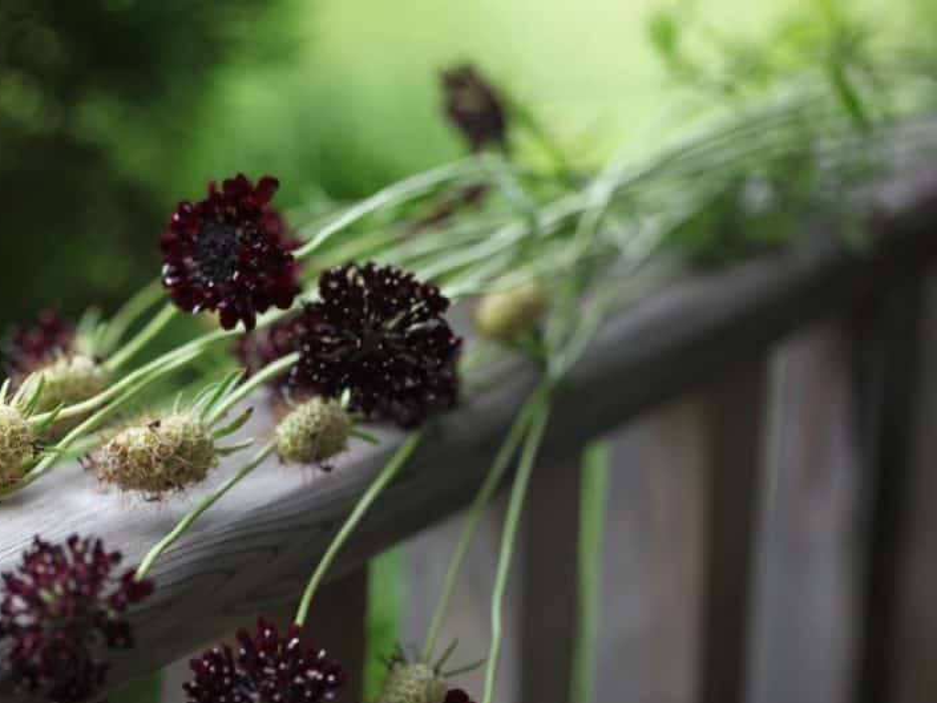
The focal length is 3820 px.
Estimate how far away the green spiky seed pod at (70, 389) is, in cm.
112.3
